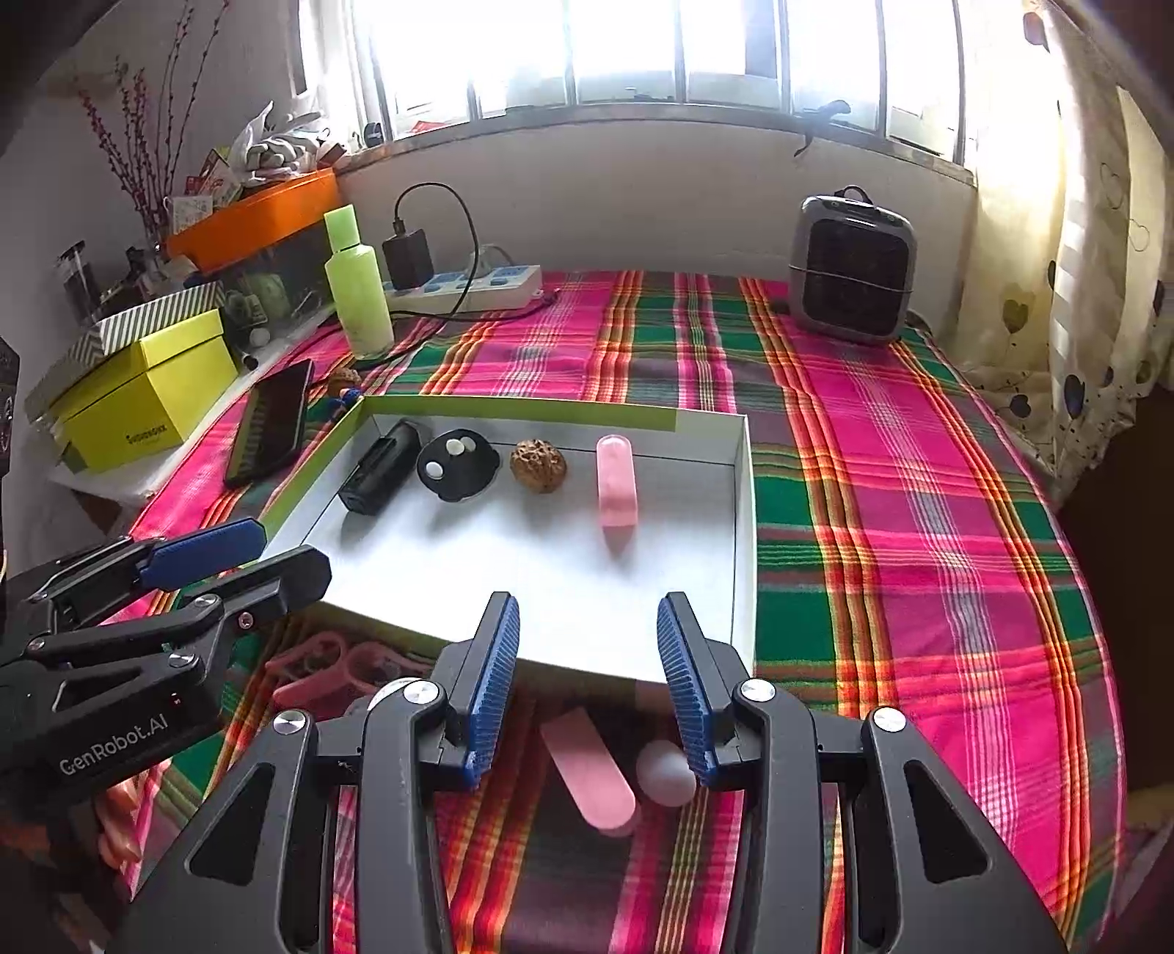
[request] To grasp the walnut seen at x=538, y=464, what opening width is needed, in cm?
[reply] 3.1 centimeters.
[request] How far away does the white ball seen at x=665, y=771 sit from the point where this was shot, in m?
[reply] 0.122 meters.
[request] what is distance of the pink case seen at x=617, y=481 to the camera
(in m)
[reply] 0.213 meters.
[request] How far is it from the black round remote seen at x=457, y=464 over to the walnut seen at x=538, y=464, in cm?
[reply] 4.6 centimeters.
